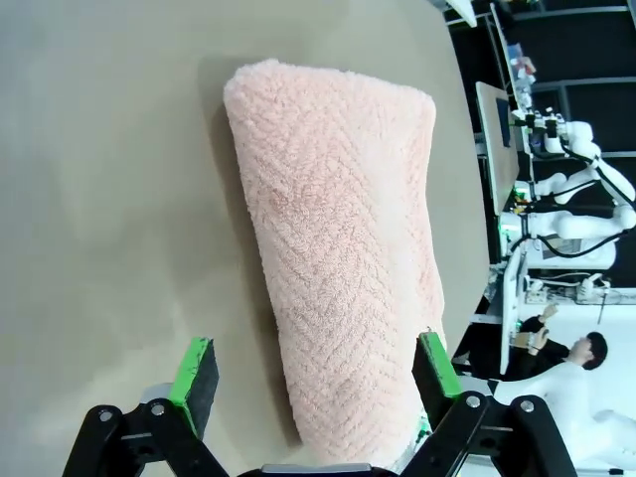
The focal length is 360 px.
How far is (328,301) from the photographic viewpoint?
0.590 ft

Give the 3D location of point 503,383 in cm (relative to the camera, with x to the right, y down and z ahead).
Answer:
(38.9, 28.9, 64.6)

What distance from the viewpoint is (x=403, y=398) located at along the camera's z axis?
0.214 meters

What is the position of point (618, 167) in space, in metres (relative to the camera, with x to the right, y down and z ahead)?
(3.469, -0.884, 3.038)

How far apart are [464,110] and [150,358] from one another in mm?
695

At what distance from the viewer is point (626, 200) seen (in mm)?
1158

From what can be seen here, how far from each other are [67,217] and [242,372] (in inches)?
5.16

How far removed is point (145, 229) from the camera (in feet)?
0.518

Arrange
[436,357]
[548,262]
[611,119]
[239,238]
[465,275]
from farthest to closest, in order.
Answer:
[611,119] → [548,262] → [465,275] → [239,238] → [436,357]

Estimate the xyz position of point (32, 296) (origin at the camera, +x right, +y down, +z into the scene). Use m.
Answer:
(-0.115, 0.021, 0.113)

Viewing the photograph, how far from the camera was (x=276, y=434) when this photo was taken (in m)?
0.222

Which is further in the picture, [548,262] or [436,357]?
[548,262]

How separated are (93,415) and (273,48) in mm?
240

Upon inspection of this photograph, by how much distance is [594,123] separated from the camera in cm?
306.5

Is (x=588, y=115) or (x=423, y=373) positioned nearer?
(x=423, y=373)

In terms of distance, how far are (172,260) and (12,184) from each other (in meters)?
0.087

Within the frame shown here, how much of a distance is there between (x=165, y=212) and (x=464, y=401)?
6.04 inches

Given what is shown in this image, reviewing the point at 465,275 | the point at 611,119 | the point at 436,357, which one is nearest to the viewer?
the point at 436,357

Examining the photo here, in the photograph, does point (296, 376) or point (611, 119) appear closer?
point (296, 376)

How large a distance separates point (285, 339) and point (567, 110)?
175.35 inches

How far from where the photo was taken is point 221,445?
185mm

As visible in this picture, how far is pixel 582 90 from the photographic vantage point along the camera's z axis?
3007 mm

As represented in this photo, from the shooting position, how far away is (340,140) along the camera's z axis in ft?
0.589
